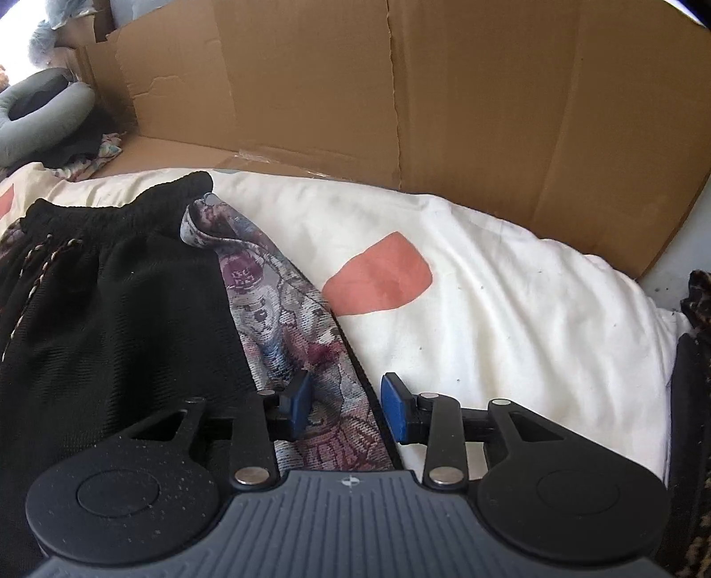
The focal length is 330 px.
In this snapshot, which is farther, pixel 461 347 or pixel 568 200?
pixel 568 200

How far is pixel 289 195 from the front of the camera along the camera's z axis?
0.861 ft

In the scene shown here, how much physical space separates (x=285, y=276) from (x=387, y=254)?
6.9 cm

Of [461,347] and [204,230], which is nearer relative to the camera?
[461,347]

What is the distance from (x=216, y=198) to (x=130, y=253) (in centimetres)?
7.3

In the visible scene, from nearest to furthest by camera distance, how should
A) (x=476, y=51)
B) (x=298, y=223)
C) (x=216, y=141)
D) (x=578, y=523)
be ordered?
1. (x=578, y=523)
2. (x=476, y=51)
3. (x=298, y=223)
4. (x=216, y=141)

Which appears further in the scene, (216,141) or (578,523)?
(216,141)

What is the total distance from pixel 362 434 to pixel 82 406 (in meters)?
0.16

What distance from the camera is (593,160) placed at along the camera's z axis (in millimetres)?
159

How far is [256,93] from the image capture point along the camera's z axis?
0.28 meters

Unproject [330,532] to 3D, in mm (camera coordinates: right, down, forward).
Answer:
(-3, 36, 44)

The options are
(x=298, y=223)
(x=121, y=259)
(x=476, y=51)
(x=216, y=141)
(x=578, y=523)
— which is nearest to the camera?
(x=578, y=523)

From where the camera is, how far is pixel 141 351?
0.15m

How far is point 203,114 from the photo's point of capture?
0.34m

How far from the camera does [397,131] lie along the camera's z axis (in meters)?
0.24

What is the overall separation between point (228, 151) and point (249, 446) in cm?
39.9

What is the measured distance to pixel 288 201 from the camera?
0.26m

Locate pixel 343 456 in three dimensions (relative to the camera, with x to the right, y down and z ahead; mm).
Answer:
(-3, 65, 131)

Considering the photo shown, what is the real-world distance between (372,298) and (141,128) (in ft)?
1.84

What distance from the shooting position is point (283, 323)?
0.551ft

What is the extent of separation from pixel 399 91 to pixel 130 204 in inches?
8.99

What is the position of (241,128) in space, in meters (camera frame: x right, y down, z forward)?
(-0.127, -0.202, 0.330)

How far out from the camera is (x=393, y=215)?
9.30 inches
